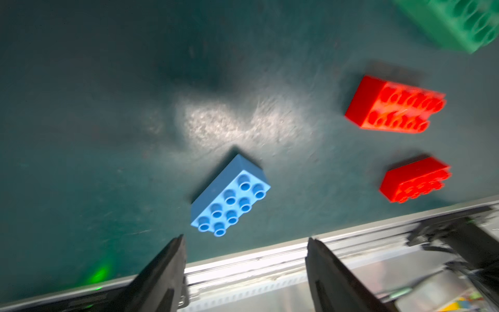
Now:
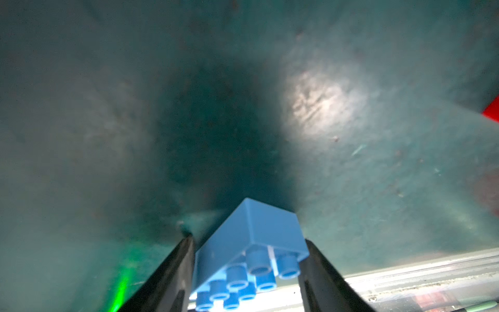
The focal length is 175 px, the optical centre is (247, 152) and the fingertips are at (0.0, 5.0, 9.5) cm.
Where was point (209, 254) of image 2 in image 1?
[211, 190]
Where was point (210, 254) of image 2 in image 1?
[212, 190]
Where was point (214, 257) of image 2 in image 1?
[215, 190]
